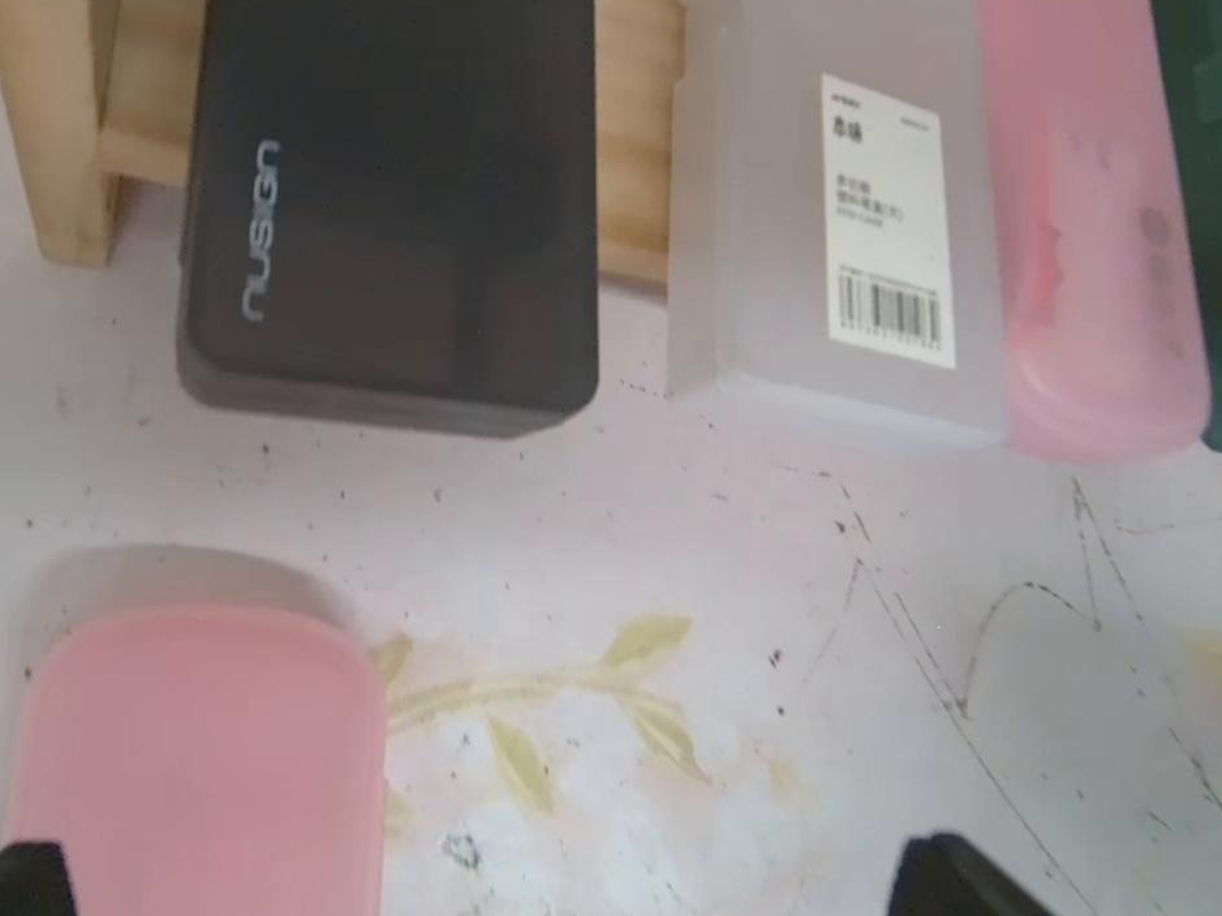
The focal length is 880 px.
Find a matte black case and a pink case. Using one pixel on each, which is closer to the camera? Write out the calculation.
Matte black case: at (390, 188), depth ≈ 14.3 cm
Pink case: at (1102, 329), depth ≈ 21.0 cm
Depths: 14.3 < 21.0
Closer to the camera: matte black case
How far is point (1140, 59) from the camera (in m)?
0.244
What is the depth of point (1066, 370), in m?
0.204
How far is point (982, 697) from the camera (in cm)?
28.1
